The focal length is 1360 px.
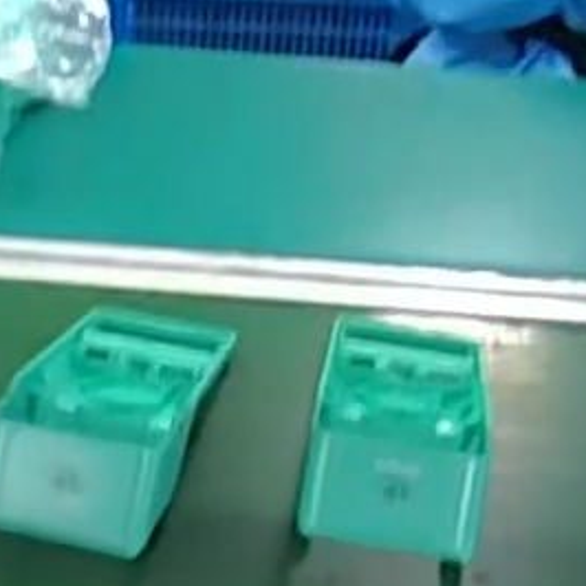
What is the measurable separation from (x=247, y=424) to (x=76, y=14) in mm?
350

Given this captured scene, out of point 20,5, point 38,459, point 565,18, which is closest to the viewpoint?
point 38,459

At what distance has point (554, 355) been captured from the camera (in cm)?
76.9

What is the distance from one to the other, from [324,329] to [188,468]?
0.134 meters

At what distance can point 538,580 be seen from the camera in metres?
0.624

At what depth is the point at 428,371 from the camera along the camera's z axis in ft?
2.313

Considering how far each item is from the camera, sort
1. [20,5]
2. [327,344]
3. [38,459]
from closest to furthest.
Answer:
[38,459] < [327,344] < [20,5]

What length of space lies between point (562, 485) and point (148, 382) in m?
0.211

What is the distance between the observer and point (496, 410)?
723 millimetres

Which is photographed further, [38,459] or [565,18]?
[565,18]

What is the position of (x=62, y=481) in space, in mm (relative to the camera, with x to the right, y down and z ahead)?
(-98, 80, 573)

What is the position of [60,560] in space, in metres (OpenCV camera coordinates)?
(-0.103, 0.118, 0.591)

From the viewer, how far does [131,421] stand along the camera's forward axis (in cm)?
64.2

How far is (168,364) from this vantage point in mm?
689

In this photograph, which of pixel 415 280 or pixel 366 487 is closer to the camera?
pixel 366 487

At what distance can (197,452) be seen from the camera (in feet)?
2.183

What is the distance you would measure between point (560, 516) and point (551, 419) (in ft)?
0.250

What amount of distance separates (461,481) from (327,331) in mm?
168

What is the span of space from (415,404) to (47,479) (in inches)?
7.81

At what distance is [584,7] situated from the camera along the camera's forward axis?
4.090 ft

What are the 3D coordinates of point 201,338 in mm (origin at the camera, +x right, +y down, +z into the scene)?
(-49, 24, 725)

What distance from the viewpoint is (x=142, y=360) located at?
69.1 cm
